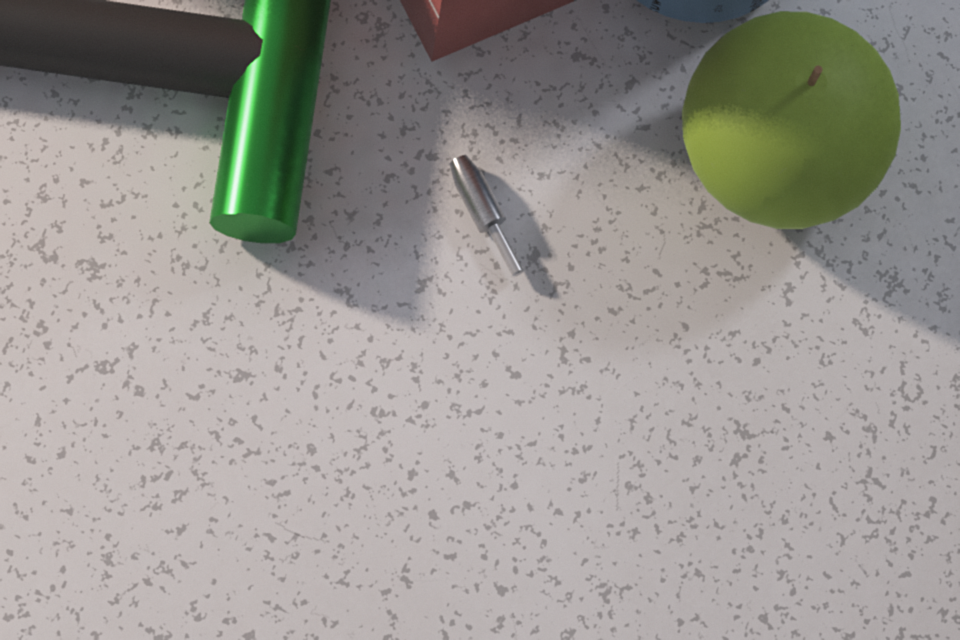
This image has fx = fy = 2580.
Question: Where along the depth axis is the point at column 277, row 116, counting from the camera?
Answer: 31.2 inches.

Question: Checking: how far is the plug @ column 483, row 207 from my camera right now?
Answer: 31.8 inches.

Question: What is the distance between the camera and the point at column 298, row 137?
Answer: 31.3 inches.

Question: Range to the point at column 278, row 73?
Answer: 31.3 inches.

